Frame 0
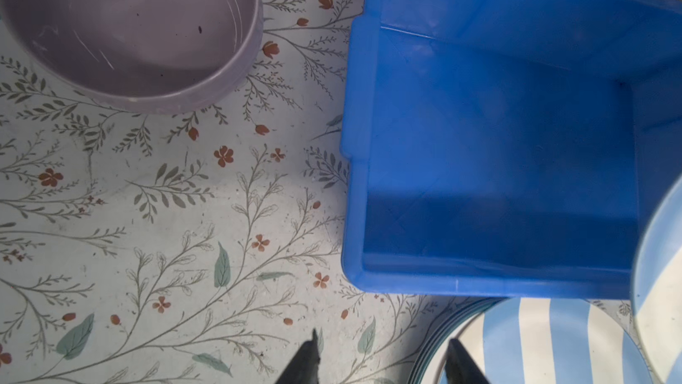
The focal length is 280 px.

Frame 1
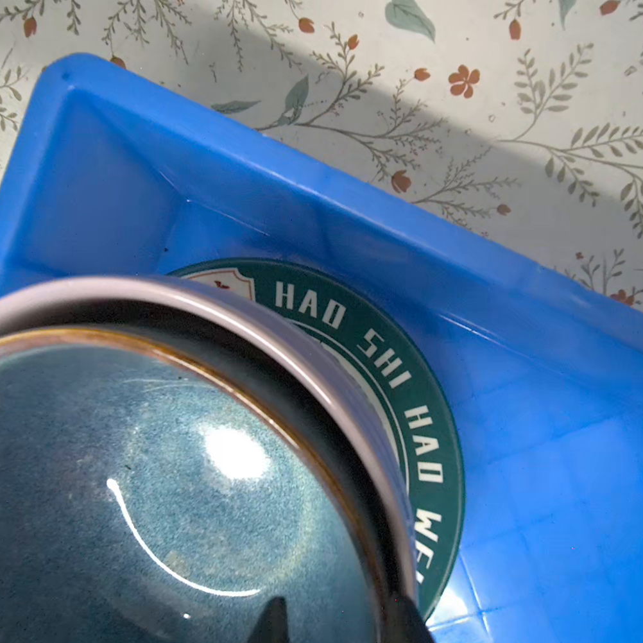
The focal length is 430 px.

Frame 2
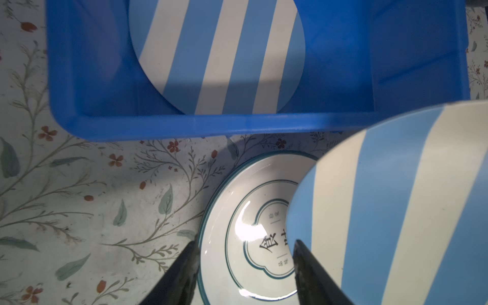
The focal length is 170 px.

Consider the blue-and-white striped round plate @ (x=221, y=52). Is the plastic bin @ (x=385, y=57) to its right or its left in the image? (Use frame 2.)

right

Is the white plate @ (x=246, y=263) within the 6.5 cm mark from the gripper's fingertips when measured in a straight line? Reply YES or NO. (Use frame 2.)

NO

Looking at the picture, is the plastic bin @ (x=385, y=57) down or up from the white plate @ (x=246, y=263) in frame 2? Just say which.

up

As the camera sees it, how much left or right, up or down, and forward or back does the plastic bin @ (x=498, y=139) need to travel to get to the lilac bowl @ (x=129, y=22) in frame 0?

left 34.8 cm / up 8.6 cm / back 5.7 cm

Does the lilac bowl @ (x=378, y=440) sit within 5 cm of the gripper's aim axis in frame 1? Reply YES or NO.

YES

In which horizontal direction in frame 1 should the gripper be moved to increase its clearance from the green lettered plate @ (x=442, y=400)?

left

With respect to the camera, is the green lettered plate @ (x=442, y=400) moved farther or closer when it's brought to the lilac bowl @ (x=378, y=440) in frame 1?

closer

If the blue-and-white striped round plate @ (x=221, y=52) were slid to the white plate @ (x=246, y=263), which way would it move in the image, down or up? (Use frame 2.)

down

